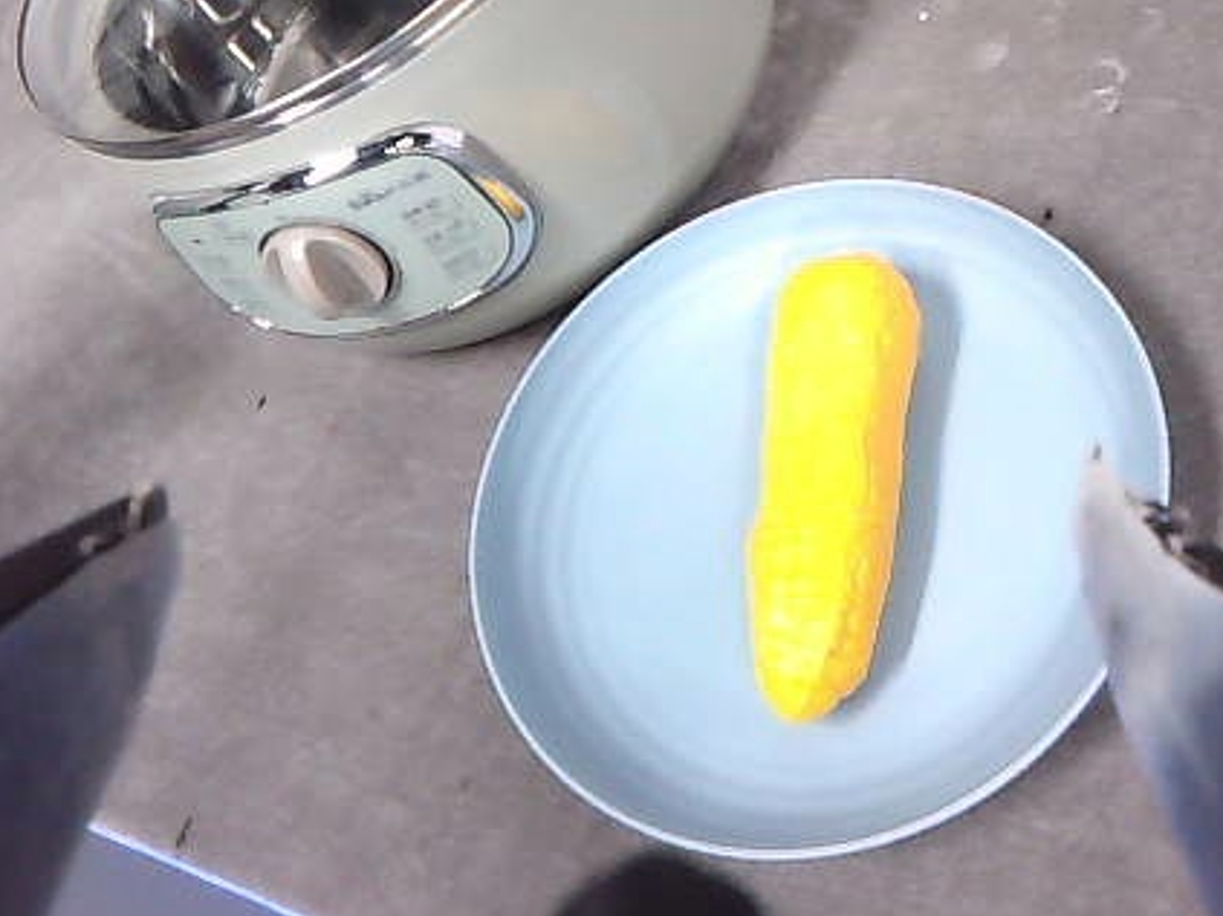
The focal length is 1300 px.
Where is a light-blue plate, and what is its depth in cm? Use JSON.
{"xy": [620, 484], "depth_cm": 40.5}
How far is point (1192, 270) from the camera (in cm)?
37.2
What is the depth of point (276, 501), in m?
0.473
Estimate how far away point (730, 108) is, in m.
0.443
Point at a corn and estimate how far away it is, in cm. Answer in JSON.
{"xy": [842, 339], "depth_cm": 35.9}
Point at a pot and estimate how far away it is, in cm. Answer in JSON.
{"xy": [414, 41], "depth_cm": 36.2}
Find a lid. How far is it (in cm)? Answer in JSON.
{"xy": [215, 1], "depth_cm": 51.3}
